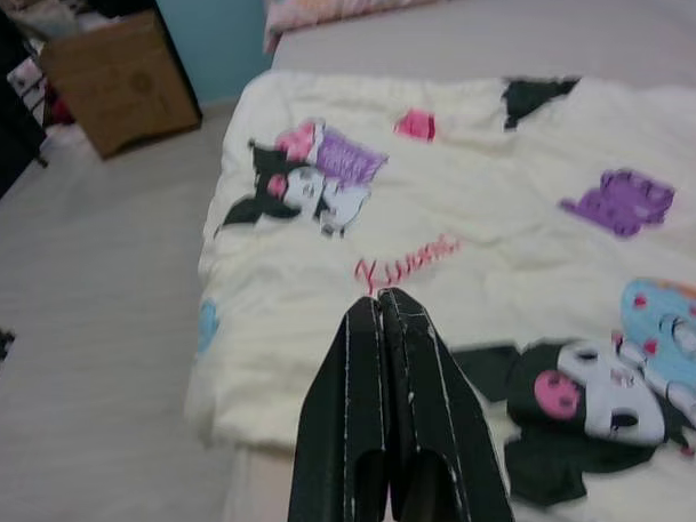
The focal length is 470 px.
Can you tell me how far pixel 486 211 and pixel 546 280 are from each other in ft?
0.390

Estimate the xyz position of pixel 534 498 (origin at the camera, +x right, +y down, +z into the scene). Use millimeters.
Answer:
(146, 187, 366)

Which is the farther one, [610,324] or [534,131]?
[534,131]

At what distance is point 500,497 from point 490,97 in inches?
27.50

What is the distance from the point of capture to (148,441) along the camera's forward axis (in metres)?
0.903

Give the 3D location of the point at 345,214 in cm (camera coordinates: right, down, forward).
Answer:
(-0.2, -5.9, 59.5)

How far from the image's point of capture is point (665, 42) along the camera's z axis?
863 mm

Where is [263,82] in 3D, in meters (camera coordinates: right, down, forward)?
(-0.143, -0.303, 0.799)

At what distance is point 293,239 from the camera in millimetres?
584

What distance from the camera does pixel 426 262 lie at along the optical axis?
0.526 meters

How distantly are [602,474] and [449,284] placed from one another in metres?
0.215

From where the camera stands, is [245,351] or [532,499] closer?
[532,499]

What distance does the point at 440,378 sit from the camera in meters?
0.075

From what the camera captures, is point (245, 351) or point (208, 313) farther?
point (208, 313)

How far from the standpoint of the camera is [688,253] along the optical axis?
0.481 m

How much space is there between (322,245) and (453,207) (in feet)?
0.545

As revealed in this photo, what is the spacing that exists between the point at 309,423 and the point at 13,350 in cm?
135.7

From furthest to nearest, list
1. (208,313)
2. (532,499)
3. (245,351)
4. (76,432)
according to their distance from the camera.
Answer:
1. (76,432)
2. (208,313)
3. (245,351)
4. (532,499)

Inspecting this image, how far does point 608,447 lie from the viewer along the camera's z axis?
38.8cm

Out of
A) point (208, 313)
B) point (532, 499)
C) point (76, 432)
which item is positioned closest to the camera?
point (532, 499)

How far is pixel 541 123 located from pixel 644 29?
0.507 meters

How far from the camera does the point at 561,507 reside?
363 millimetres

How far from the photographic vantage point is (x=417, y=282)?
1.673ft
